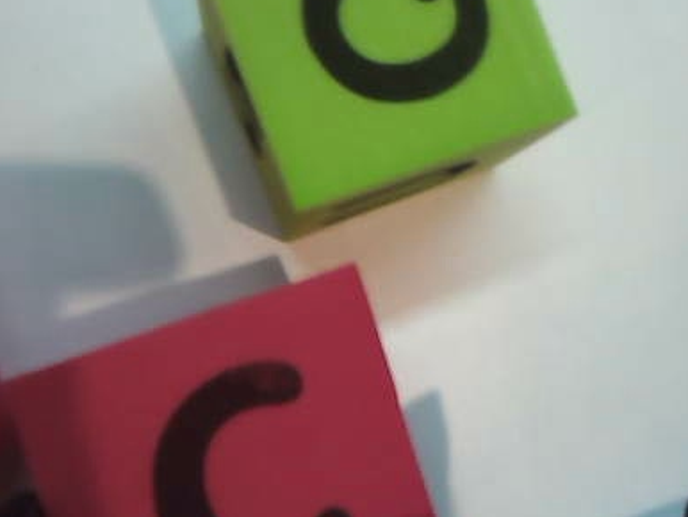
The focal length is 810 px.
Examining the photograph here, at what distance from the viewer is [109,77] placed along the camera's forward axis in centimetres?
17.4

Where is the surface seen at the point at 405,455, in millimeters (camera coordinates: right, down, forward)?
(9, 30, 125)

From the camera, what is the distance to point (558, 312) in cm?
18.1

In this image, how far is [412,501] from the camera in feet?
0.410

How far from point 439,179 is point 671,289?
2.76 inches

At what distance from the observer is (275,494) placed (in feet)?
0.402

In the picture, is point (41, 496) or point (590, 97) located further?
point (590, 97)

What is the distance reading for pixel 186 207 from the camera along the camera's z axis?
174 mm

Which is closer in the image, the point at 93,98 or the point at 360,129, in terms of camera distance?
the point at 360,129

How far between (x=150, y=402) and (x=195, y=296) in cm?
5.3

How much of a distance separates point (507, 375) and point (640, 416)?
3.3 cm

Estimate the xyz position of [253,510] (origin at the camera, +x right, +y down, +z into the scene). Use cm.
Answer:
(-1.3, 3.6, 12.2)

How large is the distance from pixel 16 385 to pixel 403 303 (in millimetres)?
82

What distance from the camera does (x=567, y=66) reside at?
18.6cm

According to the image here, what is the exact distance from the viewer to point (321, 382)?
0.124m

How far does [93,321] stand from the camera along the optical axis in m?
0.170

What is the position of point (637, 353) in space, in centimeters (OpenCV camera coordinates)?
(6.8, 2.2, 18.3)

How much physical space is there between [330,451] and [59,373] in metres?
0.040

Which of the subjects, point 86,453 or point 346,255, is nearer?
point 86,453

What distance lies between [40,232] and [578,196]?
116 millimetres

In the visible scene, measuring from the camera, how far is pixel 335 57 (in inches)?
5.04
